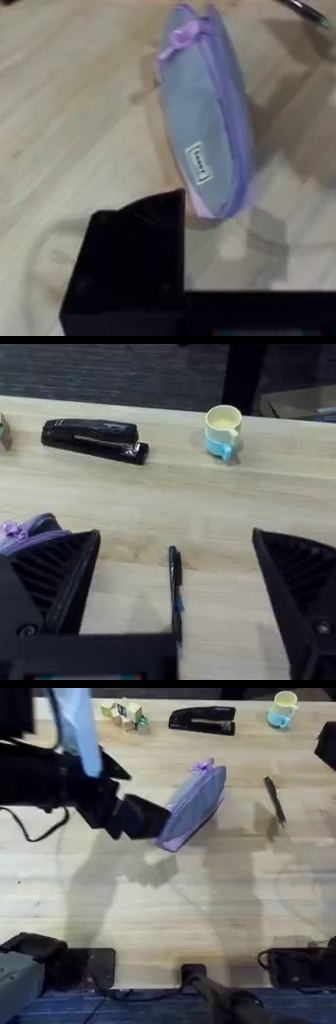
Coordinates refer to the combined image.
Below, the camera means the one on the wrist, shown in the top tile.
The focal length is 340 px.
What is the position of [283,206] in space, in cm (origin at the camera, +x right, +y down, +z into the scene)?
(13.4, 4.5, 38.7)

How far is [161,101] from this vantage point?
0.406m

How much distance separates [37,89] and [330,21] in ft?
1.292

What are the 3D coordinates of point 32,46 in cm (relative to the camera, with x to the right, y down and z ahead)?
(-15.9, -14.3, 41.1)

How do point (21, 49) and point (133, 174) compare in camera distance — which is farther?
point (21, 49)

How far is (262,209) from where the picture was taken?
0.384 metres

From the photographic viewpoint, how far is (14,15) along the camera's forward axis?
1.376 feet

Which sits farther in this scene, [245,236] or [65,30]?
[65,30]

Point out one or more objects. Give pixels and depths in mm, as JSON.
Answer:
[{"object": "pouch", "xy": [204, 121], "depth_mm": 324}]

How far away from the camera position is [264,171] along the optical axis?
1.299 ft

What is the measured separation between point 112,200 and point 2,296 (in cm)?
14.0

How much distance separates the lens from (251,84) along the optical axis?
0.423 meters

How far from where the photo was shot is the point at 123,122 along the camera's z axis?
0.396 m

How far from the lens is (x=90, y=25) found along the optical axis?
424 mm

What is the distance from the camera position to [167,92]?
357 mm

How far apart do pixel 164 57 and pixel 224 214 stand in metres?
0.169

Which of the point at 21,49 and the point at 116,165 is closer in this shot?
the point at 116,165

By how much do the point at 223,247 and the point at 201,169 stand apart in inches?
3.88
